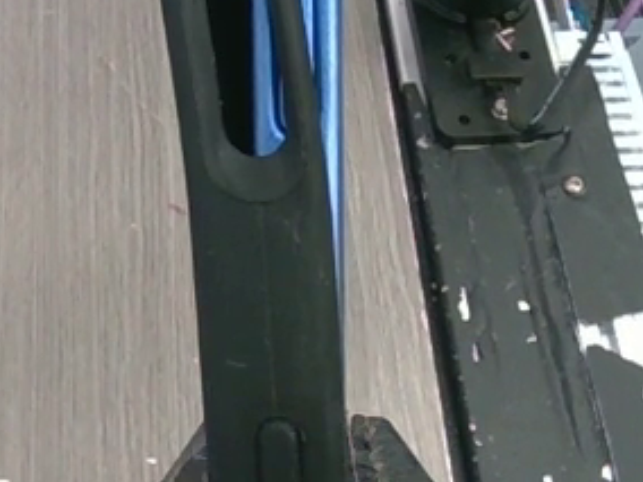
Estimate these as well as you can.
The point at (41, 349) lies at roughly 43 cm from the camera.
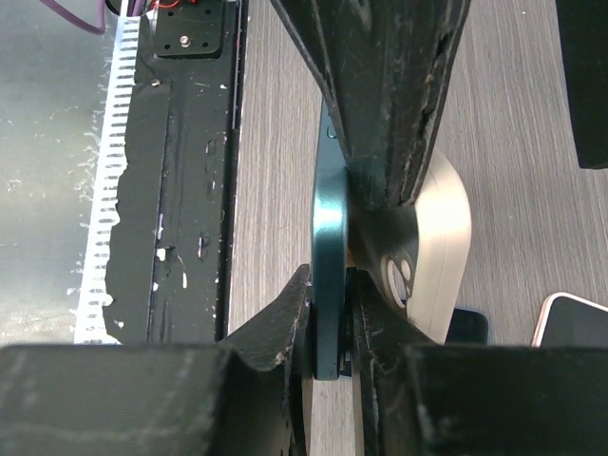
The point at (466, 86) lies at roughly 39 cm from the camera.
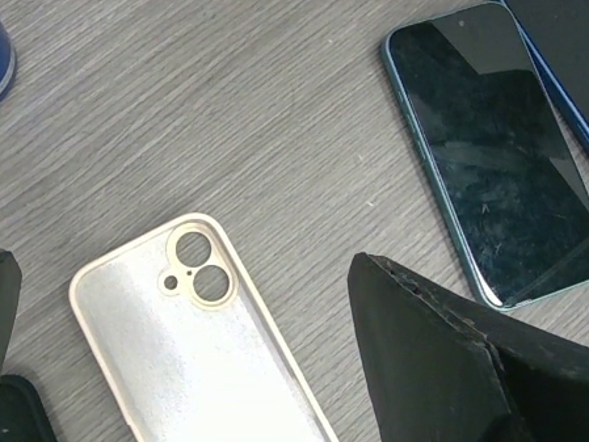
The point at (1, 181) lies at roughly 25 cm from the camera.
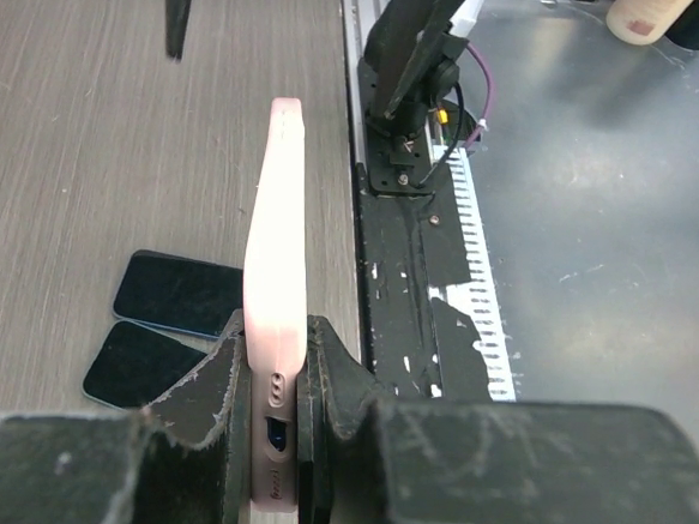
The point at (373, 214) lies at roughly 54 cm from the camera.
